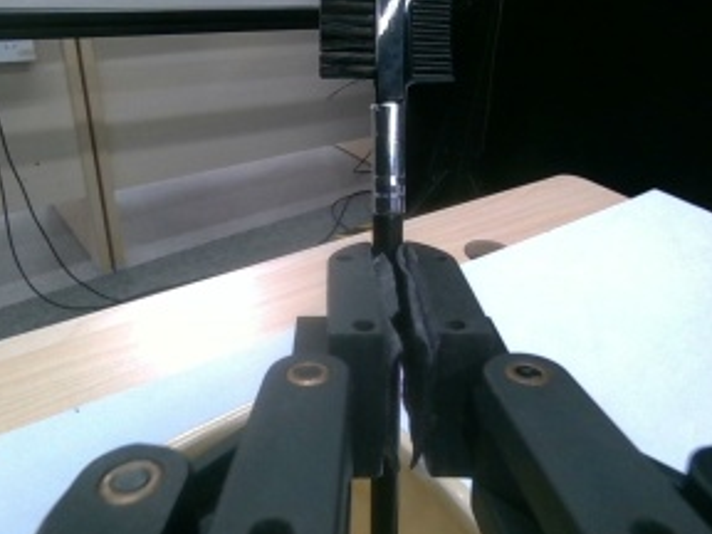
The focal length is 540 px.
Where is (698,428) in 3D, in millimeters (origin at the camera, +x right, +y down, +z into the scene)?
(193, 91, 311)

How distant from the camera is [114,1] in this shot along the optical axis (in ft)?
2.847

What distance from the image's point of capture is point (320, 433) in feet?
0.199

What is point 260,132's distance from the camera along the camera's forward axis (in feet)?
5.143

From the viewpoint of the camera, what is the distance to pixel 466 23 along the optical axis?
4.235 feet

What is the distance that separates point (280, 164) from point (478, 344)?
1835 millimetres

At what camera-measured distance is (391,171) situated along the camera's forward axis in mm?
107

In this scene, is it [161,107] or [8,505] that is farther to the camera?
[161,107]

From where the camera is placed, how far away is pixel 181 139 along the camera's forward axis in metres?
1.421

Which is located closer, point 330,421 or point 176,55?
point 330,421

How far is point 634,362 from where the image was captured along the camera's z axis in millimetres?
353

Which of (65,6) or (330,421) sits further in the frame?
(65,6)

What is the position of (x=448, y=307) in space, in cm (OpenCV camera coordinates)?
(1.4, 0.6, 8.5)

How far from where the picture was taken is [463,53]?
1.333 meters

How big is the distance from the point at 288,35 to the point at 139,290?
0.808 metres

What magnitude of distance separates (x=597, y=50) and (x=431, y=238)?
89.6 cm

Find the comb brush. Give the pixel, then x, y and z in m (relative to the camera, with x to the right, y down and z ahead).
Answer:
(386, 33), at (0.006, -0.046, 0.104)

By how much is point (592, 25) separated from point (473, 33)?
281 millimetres
